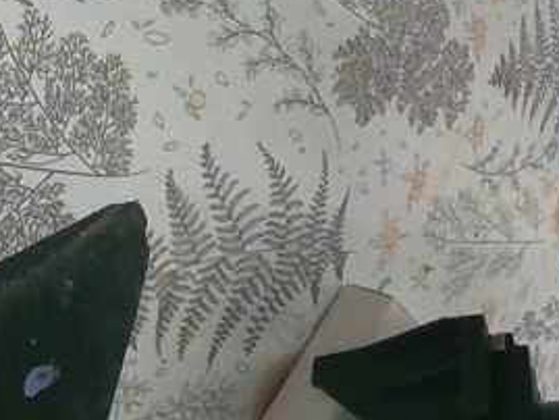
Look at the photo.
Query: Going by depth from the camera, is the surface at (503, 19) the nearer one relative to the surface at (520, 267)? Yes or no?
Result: yes
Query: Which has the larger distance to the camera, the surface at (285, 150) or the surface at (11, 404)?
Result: surface at (285, 150)
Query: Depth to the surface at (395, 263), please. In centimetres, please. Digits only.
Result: 45.1
